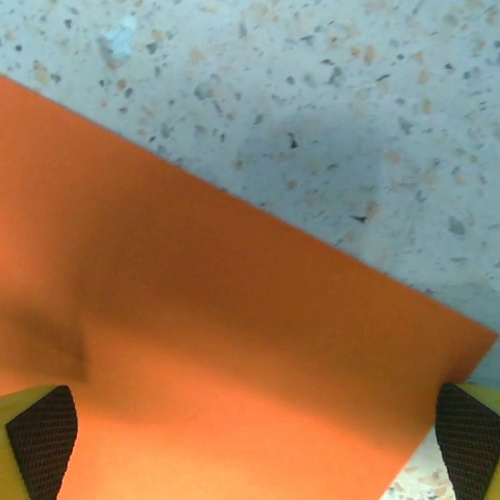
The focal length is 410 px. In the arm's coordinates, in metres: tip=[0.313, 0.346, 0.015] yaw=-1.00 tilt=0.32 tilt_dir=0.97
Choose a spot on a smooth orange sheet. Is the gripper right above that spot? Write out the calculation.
Smooth orange sheet: at (241, 361)
Where the gripper would land: (257, 393)
Gap right in the image ≈ -0.004 m
Gap up in the image ≈ 0.009 m
Image right, in the arm's axes = (cos(yaw), sin(yaw)) = (cos(-1.00), sin(-1.00)) = (0.540, -0.841)
Image up, in the arm's axes = (-sin(yaw), cos(yaw)) = (0.841, 0.540)
Move = gap right × image right + gap up × image up = -0.004 × (0.540, -0.841) + 0.009 × (0.841, 0.540) = (0.005, 0.008) m
New position = tip + move = (0.313, 0.346) + (0.005, 0.008) = (0.318, 0.354) m
Distance to move = √(0.005² + 0.008²) = 0.009 m
Lined up (within 0.02 m)? 0.009 < 0.02, so yes
